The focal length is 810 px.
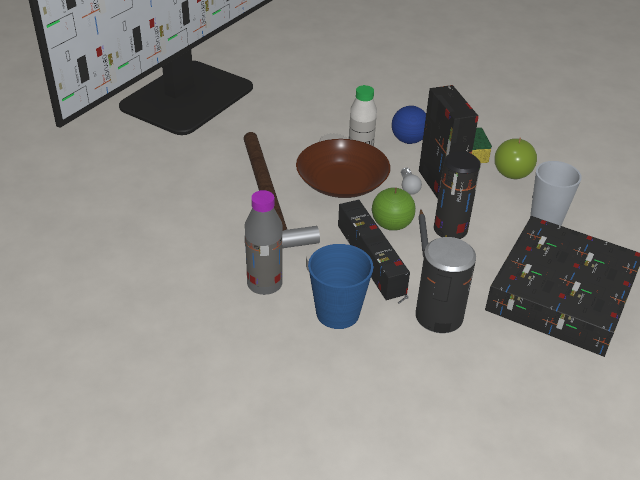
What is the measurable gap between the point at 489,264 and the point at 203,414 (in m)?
0.48

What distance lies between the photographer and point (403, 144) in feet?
4.70

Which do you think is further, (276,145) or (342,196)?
(276,145)

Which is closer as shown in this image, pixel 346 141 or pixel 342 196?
pixel 342 196

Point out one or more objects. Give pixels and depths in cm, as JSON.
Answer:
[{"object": "box", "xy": [564, 284], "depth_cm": 110.3}, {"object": "bottle", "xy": [363, 115], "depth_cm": 134.4}]

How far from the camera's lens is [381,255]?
114.2 cm

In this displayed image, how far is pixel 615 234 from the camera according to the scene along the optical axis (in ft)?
4.14

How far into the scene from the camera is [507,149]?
1.33 meters

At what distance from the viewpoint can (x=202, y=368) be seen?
103.7 cm

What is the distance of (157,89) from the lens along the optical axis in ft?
5.03

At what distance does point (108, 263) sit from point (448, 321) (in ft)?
1.63

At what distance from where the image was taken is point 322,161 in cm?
136.8

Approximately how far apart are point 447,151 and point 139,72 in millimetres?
543

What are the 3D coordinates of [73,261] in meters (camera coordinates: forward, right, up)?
(1.181, -0.360, -0.031)

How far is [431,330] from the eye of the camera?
1.09 m

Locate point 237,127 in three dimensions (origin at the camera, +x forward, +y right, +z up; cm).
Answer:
(146.0, -14.9, 20.3)

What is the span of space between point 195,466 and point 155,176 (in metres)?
0.57

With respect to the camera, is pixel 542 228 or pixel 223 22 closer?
pixel 542 228
